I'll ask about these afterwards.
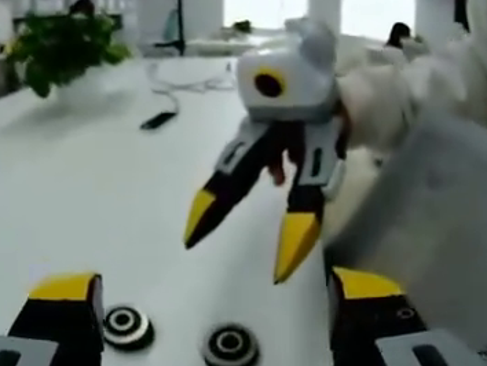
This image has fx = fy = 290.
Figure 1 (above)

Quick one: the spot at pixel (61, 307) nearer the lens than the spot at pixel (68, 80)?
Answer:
yes
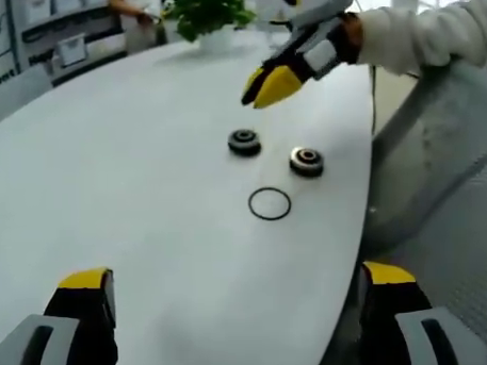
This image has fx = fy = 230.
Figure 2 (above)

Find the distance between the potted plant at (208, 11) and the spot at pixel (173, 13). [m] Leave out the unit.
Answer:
0.138
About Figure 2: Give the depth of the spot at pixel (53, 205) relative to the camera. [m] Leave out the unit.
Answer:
0.216
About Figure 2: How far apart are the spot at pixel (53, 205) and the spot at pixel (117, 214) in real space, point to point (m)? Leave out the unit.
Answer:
0.109
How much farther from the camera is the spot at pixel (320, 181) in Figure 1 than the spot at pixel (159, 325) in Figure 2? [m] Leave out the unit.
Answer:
0.063
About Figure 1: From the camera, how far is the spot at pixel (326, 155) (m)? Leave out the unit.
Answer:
0.211
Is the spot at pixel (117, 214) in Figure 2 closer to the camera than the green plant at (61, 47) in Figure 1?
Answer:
yes
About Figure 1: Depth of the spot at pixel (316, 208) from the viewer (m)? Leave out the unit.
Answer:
0.191
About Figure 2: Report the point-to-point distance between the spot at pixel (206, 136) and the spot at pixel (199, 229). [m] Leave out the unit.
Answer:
0.164
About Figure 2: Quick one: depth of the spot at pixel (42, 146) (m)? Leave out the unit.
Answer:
0.321
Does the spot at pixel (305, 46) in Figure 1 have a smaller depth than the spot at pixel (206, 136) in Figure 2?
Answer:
yes
